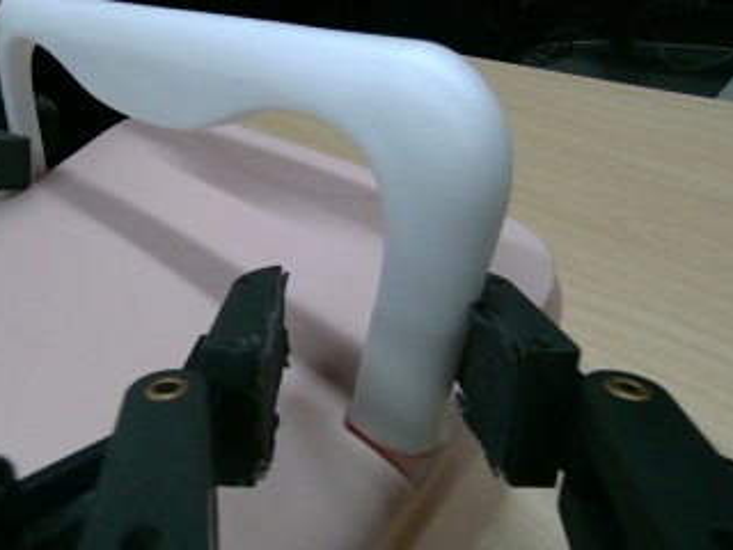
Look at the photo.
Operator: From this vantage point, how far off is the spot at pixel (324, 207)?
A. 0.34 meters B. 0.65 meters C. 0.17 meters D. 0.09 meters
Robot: C.
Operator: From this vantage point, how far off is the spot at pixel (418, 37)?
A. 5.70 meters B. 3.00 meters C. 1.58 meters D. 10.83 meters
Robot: C.
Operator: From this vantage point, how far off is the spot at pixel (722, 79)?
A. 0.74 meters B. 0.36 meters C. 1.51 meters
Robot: C.
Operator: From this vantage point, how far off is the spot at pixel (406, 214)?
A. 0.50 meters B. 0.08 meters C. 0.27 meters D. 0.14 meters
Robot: B.
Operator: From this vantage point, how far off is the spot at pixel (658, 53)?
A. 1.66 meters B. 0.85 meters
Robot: A.
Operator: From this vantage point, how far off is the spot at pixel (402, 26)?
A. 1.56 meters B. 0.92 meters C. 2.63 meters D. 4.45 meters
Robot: A.
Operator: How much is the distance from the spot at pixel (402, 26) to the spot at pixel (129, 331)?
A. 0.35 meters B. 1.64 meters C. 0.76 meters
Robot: B.
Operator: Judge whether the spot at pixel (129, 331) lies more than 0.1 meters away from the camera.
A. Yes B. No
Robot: A.
